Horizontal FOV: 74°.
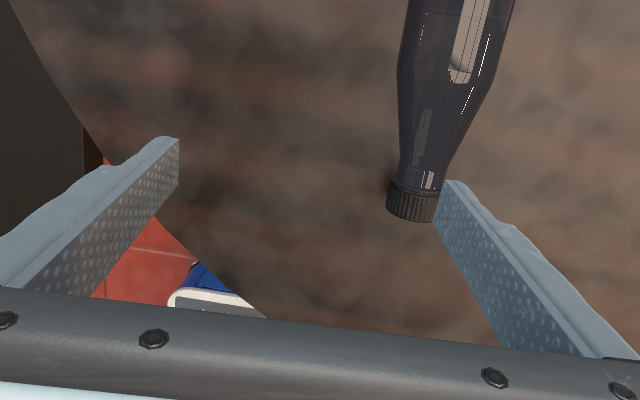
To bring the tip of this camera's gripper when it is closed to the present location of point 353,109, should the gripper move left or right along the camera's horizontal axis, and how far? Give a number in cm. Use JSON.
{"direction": "right", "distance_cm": 2.5}

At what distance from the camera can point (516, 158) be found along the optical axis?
263 mm

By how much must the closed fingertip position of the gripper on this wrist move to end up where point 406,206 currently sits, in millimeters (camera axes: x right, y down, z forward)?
(54, 13, 35)

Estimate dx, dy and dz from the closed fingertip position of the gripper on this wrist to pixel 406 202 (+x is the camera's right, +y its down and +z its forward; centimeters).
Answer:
(5.4, 1.0, 3.5)

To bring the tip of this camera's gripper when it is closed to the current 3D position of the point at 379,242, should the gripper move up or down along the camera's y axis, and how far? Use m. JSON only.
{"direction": "down", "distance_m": 0.038}

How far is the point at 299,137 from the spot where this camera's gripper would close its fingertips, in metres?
0.066

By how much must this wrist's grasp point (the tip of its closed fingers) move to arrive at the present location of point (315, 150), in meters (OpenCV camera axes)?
(0.001, -0.023, 0.060)

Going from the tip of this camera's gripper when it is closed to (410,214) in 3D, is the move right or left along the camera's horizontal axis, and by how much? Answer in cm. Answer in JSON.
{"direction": "right", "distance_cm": 5.6}

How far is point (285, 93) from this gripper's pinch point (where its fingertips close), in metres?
0.077

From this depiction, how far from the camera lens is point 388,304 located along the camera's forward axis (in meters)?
0.301

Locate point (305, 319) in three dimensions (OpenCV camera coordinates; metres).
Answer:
(-0.011, 0.088, 0.309)

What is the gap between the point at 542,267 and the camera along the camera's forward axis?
0.138 m

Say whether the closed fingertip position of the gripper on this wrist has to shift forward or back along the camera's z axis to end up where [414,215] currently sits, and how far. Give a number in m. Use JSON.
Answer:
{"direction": "forward", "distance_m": 0.035}

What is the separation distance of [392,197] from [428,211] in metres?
0.022

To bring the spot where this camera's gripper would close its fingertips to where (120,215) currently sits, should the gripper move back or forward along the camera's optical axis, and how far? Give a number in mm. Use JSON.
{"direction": "back", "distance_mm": 69}

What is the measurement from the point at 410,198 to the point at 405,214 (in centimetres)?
1.0

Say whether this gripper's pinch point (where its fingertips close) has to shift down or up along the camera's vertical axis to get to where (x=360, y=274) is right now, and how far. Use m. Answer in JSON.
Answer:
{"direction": "down", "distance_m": 0.061}

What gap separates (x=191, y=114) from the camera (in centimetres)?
26.5

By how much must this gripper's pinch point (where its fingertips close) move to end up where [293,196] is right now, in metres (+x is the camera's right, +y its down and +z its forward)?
(-0.013, 0.007, 0.071)
